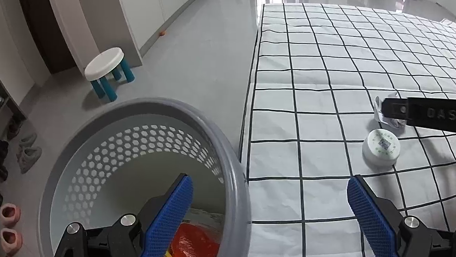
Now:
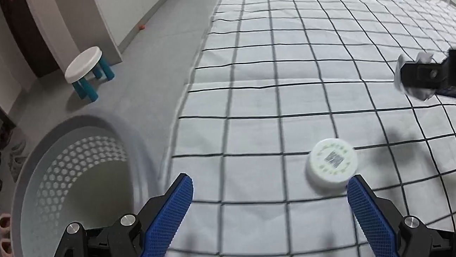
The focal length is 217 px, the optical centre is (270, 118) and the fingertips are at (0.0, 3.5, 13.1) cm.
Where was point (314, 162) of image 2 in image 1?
[371, 146]
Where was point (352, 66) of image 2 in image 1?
[386, 77]
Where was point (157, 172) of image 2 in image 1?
[237, 154]
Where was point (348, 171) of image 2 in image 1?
[394, 152]
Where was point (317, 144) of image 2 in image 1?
[370, 132]
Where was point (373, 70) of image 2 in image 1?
[402, 82]
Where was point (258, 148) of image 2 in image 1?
[325, 136]
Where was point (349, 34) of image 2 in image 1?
[380, 52]
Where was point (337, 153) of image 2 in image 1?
[386, 139]
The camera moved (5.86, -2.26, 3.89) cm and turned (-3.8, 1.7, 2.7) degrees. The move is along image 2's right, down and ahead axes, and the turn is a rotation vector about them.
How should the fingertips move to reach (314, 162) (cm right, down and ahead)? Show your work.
In image 1: (371, 146)
Lens distortion: too large to triangulate
Depth by eye ≈ 15.3 cm
Right of the camera = (x − centre x) × depth / focal length = (314 − 270) × 15.3 / 217 = 3.1 cm
Down from the camera = (y − centre y) × depth / focal length = (162 − 118) × 15.3 / 217 = 3.1 cm
From the fingertips = (right, down, depth) − fingertips = (3.1, 3.1, 15.3) − (0.0, 3.5, 13.1) = (3.1, -0.4, 2.2) cm
Between the fingers? no
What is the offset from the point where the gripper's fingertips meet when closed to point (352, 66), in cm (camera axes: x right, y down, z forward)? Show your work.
In image 1: (386, 77)
Lens distortion: too large to triangulate
Depth by eye ≈ 23.5 cm
Right of the camera ≈ 9.4 cm
Down from the camera ≈ -6.0 cm
From the fingertips = (right, down, depth) − fingertips = (9.4, -6.0, 23.5) − (0.0, 3.5, 13.1) = (9.4, -9.5, 10.4) cm
Between the fingers? no
